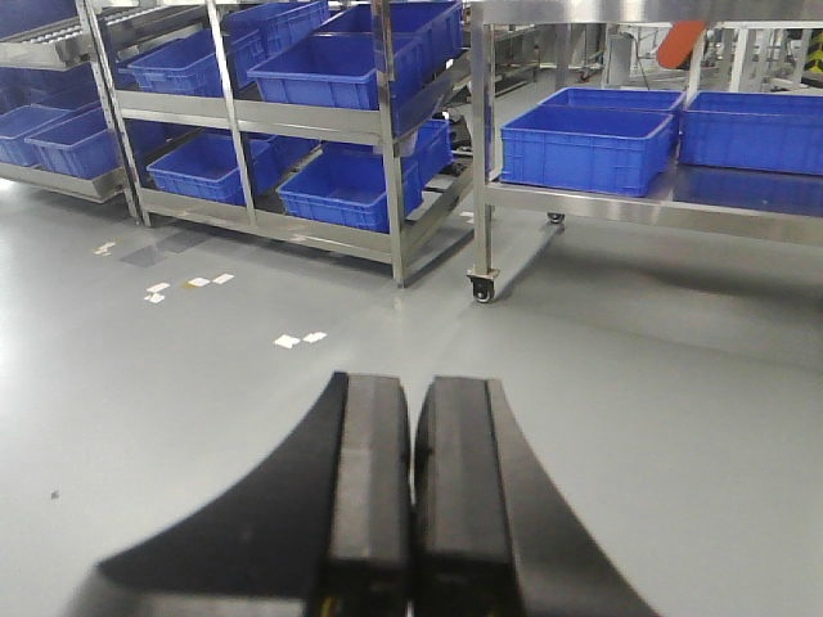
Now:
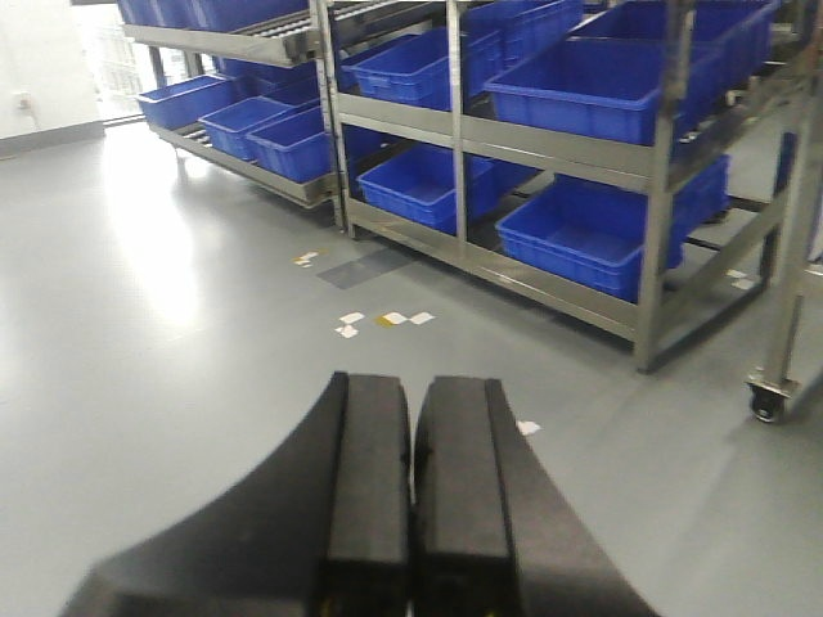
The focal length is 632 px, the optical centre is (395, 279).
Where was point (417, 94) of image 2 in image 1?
[192, 85]
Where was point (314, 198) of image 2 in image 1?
[105, 193]
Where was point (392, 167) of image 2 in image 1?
[179, 155]
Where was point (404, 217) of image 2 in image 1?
[196, 197]
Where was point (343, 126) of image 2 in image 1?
[126, 121]
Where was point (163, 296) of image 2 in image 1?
out of view
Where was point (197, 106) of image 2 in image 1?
out of view
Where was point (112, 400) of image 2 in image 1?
out of view
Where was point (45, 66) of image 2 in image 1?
out of view
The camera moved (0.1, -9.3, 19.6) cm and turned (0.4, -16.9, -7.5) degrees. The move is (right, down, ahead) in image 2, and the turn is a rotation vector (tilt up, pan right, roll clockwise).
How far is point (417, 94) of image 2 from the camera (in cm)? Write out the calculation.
Same point in image 1: (192, 85)
Lens distortion: small
Corrected for the turn = (192, 85) rotated by (-0.4, 16.9, 7.5) degrees = (410, 86)
Shift in y = 86 - 94 = -8 px, too small to triangulate
Depth ≈ 206.7 cm
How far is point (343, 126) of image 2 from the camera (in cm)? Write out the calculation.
Same point in image 1: (126, 121)
Lens distortion: small
Corrected for the turn = (126, 121) rotated by (-0.4, 16.9, 7.5) degrees = (347, 117)
Shift in y = 117 - 126 = -9 px, too small to triangulate
Depth ≈ 239.7 cm
